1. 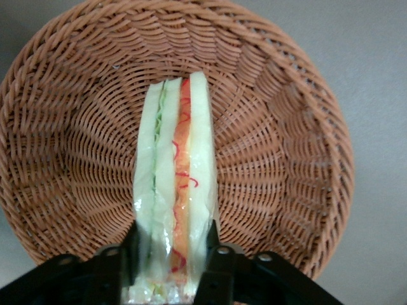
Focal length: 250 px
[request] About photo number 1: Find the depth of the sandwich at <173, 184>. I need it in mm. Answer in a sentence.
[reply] Seen from the camera, the sandwich at <173, 184> lies at a depth of 142 millimetres.
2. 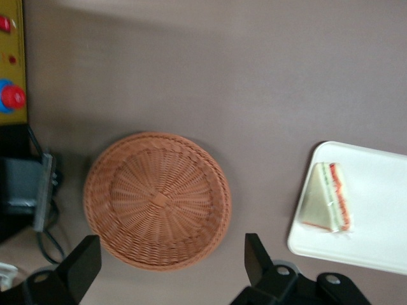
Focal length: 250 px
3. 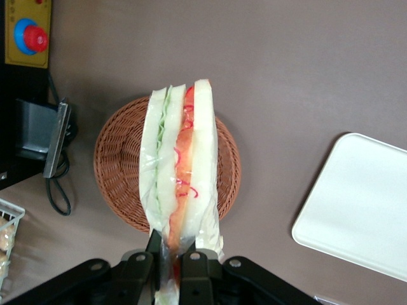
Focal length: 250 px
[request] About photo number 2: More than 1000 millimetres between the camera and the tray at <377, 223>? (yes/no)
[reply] no
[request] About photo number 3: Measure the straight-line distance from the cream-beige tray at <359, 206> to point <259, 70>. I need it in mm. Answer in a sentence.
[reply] The actual distance between the cream-beige tray at <359, 206> and point <259, 70> is close to 356 millimetres.
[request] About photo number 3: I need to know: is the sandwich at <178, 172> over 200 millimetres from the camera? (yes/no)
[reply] no
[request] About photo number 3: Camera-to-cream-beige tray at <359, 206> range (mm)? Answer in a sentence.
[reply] The cream-beige tray at <359, 206> is at a depth of 521 millimetres.
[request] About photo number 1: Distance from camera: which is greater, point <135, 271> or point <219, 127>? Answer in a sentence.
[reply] Given point <135, 271> and point <219, 127>, the farther one from the lens is point <219, 127>.
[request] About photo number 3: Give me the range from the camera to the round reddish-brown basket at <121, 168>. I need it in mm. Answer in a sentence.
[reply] The estimated depth of the round reddish-brown basket at <121, 168> from the camera is 540 millimetres.
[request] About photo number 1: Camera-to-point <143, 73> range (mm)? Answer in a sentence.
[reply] Looking through the camera, point <143, 73> is about 215 millimetres away.
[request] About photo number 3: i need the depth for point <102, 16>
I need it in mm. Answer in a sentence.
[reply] The depth of point <102, 16> is 474 millimetres.
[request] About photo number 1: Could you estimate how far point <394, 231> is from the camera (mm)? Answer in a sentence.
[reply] The distance from the camera to point <394, 231> comes out to 244 millimetres.
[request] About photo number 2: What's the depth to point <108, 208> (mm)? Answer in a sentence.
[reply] Measured from the camera, point <108, 208> is 533 millimetres away.
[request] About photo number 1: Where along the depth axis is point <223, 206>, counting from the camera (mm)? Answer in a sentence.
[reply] The distance from the camera to point <223, 206> comes out to 236 millimetres.
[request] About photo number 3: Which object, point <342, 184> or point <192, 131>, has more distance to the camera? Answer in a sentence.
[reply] Looking at point <342, 184> and point <192, 131>, the one further back is point <342, 184>.
